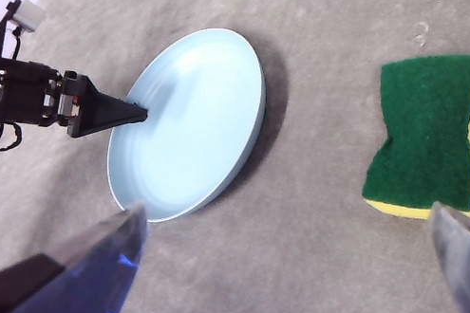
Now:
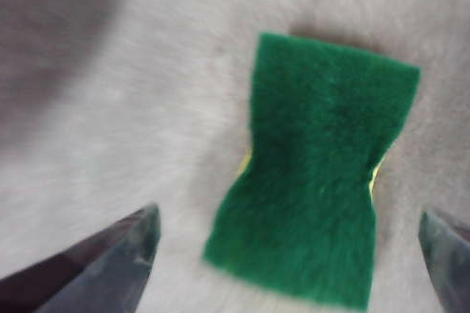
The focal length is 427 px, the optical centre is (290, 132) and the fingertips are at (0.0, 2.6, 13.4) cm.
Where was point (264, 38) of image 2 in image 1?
[383, 67]
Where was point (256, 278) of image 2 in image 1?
[396, 200]
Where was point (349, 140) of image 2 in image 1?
[442, 107]
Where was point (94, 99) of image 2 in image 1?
[302, 137]
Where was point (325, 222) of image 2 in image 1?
[433, 157]
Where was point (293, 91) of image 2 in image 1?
[402, 88]
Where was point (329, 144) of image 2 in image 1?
[428, 112]
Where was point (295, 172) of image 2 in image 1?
[410, 135]
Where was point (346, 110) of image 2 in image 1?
[436, 90]
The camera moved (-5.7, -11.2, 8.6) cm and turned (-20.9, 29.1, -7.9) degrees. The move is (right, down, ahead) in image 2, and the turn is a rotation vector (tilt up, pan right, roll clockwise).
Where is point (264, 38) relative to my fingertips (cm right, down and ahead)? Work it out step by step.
Match in image 1: (383, 67)
Lens distortion: small
Corrected for the turn = (383, 67) rotated by (20.9, -29.1, 7.9) degrees = (179, -116)
Disparity in y = -116 - 38 = -154 px
Pixels from centre = -116 - 132 = -248 px
Depth = (focal length * move down - pixels from centre * move ahead) / disparity = (427 * (-11.2) - (-248) * 8.6) / (-154) = (-4782.4 - (-2132.8)) / (-154) = -2649.6 / (-154) = 17.2 cm
Right of the camera = (x - centre x) * depth / focal length = (264 - 290) * 17.2 / 427 = -1.0 cm
Down from the camera = (y - centre y) * depth / focal length = (38 - 132) * 17.2 / 427 = -3.8 cm
From the fingertips = (right, down, depth) - fingertips = (-1.0, -3.8, 17.2) - (0.0, 2.6, 13.4) = (-1.0, -6.4, 3.8) cm
Between the fingers? no
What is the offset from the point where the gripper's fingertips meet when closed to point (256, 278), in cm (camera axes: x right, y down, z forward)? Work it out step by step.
Match in image 1: (396, 200)
Lens distortion: small
Corrected for the turn = (396, 200) rotated by (20.9, -29.1, 7.9) degrees = (173, 38)
Disparity in y = 38 - 278 = -240 px
Pixels from centre = 38 - 132 = -94 px
Depth = (focal length * move down - pixels from centre * move ahead) / disparity = (427 * (-11.2) - (-94) * 8.6) / (-240) = (-4782.4 - (-808.4)) / (-240) = -3974 / (-240) = 16.6 cm
Right of the camera = (x - centre x) * depth / focal length = (256 - 290) * 16.6 / 427 = -1.3 cm
Down from the camera = (y - centre y) * depth / focal length = (278 - 132) * 16.6 / 427 = 5.7 cm
From the fingertips = (right, down, depth) - fingertips = (-1.3, 5.7, 16.6) - (0.0, 2.6, 13.4) = (-1.3, 3.1, 3.2) cm
Between the fingers? no
